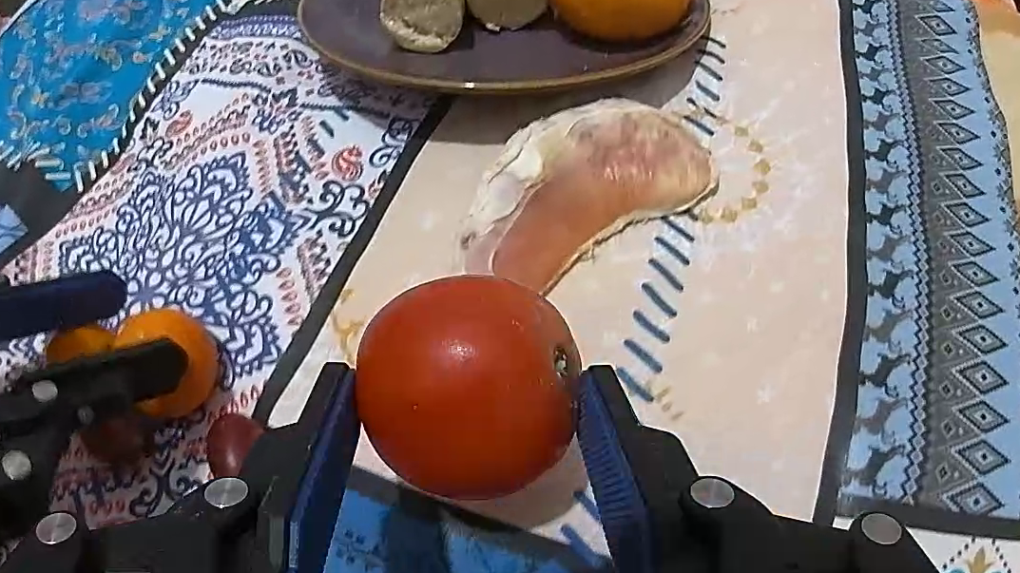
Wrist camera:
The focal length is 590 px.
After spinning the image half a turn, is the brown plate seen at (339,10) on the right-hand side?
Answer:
Yes
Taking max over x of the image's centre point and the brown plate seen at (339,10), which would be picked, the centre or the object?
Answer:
The centre
